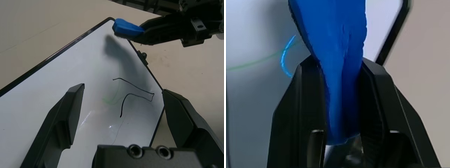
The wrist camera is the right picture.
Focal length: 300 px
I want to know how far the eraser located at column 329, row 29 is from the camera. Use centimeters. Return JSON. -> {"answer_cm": 11.4}
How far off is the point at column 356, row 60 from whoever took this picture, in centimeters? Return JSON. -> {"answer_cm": 11.7}
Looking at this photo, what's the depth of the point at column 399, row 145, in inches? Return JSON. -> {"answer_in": 3.5}
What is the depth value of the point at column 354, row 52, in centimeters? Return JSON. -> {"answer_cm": 11.6}
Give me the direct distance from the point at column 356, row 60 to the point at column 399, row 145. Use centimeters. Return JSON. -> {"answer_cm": 4.1}
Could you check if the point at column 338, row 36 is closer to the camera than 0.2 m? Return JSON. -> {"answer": true}
